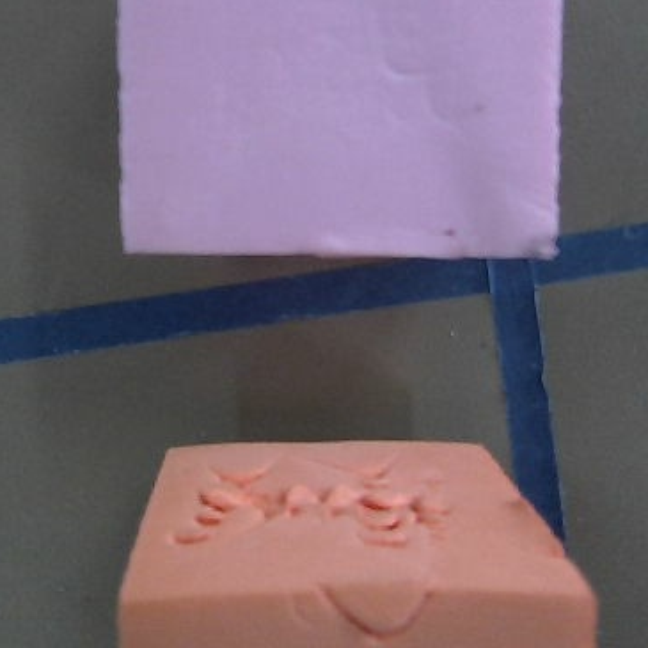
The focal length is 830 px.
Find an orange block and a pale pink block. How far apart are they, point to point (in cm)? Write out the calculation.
Orange block: at (350, 560), depth: about 11.3 cm
Pale pink block: at (336, 36), depth: about 11.6 cm
Offset in the image plane: about 7.2 cm
Depth offset = 11.6 - 11.3 = 0.3 cm
Straight-line distance = sqrt(offset in the image plane^2 + depth offset^2) = sqrt(7.2^2 + 0.3^2) = 7.2 cm
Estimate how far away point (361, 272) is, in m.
0.18
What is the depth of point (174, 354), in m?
0.18
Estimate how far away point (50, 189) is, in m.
0.17
